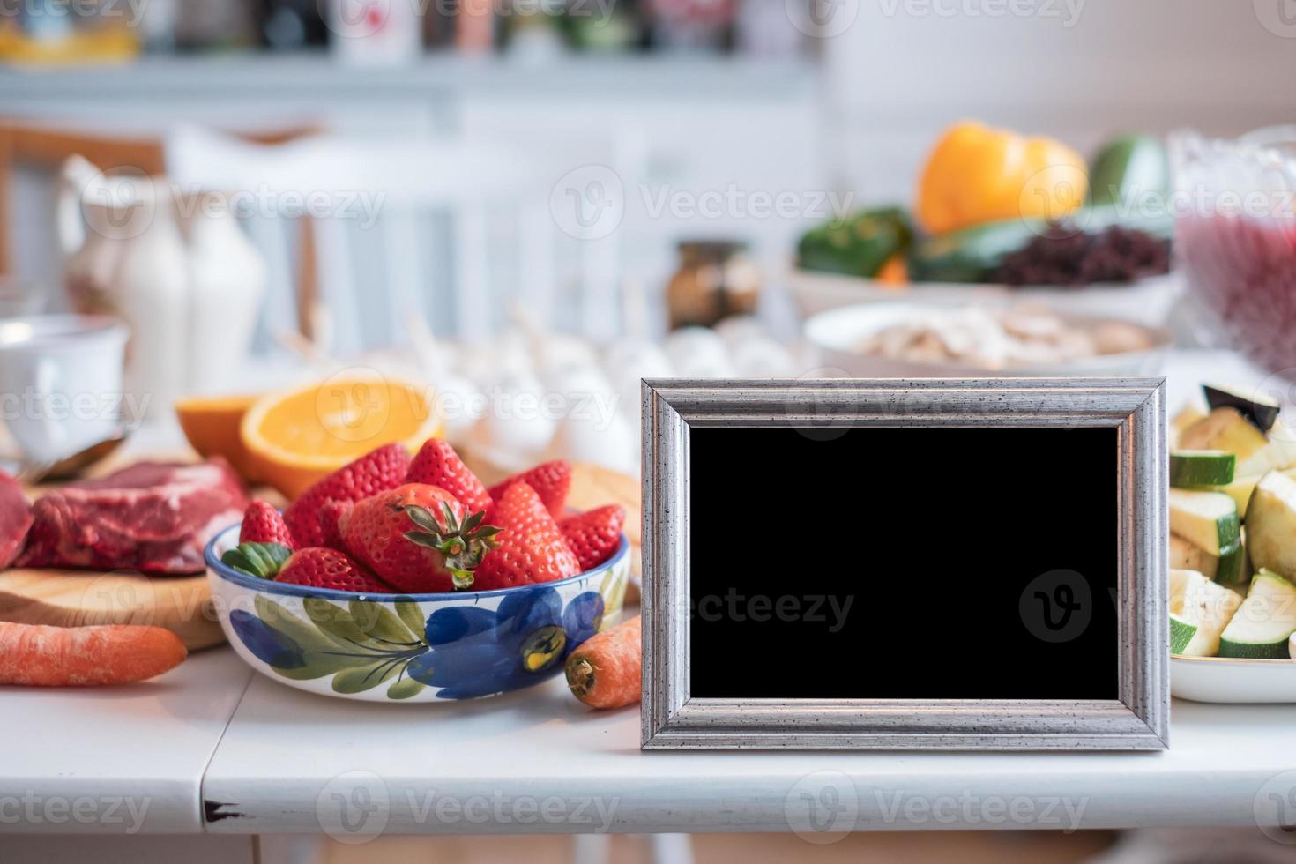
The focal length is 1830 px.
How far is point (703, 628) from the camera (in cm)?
73.1
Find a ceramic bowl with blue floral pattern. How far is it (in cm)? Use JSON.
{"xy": [413, 629], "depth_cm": 73.2}
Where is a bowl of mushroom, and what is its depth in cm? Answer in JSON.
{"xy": [981, 341], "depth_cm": 98.3}
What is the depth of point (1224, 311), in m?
0.99
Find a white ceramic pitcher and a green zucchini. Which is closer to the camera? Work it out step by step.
White ceramic pitcher: at (162, 278), depth ≈ 110.1 cm
Green zucchini: at (1009, 239), depth ≈ 123.7 cm
Depths: 110.1 < 123.7
Answer: white ceramic pitcher
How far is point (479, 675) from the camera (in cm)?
74.6
